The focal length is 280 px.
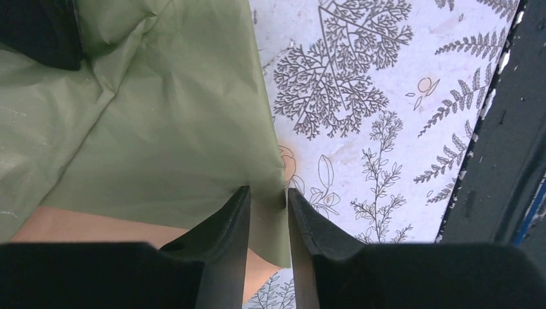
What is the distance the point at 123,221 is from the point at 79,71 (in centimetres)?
7.6

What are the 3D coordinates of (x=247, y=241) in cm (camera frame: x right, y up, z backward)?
(-1.2, -3.7, -12.2)

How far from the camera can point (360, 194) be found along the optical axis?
0.534ft

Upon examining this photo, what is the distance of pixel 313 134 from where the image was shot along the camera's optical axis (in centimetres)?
14.5

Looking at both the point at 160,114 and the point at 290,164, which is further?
the point at 290,164

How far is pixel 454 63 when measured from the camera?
140 millimetres

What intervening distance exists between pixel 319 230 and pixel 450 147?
116 mm

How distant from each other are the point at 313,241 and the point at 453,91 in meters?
0.123

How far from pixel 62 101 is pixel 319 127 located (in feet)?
0.380

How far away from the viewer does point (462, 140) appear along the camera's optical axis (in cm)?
15.8

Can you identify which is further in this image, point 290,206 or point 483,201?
point 483,201

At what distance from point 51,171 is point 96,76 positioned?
49 mm

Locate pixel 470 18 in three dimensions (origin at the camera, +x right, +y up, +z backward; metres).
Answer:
(0.095, 0.067, -0.132)

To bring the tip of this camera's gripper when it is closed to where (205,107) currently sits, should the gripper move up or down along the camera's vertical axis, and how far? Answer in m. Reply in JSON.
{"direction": "up", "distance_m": 0.042}

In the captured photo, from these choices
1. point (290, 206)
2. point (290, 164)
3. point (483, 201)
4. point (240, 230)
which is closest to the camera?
point (240, 230)

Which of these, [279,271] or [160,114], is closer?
[160,114]

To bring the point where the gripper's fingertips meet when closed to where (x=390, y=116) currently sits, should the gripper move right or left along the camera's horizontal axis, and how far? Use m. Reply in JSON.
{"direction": "right", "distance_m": 0.064}

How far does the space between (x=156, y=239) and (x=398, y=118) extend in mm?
147

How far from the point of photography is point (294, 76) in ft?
0.432

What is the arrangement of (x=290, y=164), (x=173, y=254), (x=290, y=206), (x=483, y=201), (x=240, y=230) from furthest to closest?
(x=483, y=201), (x=290, y=164), (x=290, y=206), (x=240, y=230), (x=173, y=254)

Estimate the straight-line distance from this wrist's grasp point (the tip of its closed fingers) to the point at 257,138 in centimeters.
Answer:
3.2

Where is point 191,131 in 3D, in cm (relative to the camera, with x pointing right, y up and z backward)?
(-3.9, 1.2, -13.0)

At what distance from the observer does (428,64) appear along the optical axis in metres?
0.138

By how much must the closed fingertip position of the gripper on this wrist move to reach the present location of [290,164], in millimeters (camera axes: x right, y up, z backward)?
(11, 15, 0)

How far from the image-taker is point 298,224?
9.4 cm

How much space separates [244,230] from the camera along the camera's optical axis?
0.111m

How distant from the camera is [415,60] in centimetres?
13.7
